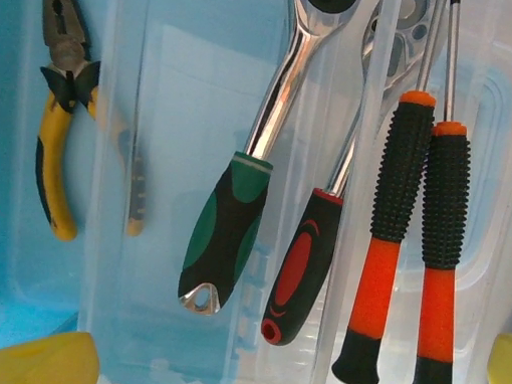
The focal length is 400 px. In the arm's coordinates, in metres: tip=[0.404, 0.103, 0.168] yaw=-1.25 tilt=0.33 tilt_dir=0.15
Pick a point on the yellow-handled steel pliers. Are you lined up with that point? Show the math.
Yellow-handled steel pliers: at (70, 75)
Going straight down, the gripper lands at: (283, 276)
Gap right in the picture ≈ -0.113 m
Gap up in the picture ≈ 0.089 m
Picture right, in the arm's axes = (cos(yaw), sin(yaw)) = (cos(-1.25), sin(-1.25)) = (0.315, -0.949)
Picture up, in the arm's axes = (-sin(yaw), cos(yaw)) = (0.949, 0.315)
Move = gap right × picture right + gap up × picture up = -0.113 × (0.315, -0.949) + 0.089 × (0.949, 0.315) = (0.049, 0.135) m
Goal = tip + move = (0.404, 0.103) + (0.049, 0.135) = (0.453, 0.238) m
Length of the move = √(0.049² + 0.135²) = 0.144 m
Lined up (within 0.02 m)? 0.144 ≥ 0.02, so no
